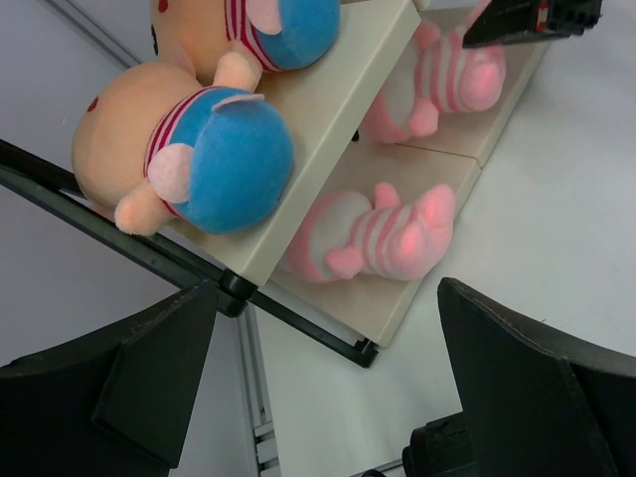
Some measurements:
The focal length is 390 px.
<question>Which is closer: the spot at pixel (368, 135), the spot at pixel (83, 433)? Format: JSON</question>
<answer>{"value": "spot at pixel (83, 433)"}</answer>
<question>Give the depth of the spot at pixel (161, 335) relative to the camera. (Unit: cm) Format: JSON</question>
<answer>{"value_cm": 10.7}</answer>
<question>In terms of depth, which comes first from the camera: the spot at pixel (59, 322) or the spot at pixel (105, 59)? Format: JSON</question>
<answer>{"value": "spot at pixel (59, 322)"}</answer>
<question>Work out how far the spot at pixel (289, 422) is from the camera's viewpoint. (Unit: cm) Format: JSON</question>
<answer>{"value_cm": 43.8}</answer>
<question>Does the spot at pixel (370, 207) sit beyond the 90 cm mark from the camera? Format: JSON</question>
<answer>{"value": false}</answer>
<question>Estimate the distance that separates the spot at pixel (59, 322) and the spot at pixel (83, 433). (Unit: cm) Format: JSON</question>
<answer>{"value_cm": 37.0}</answer>
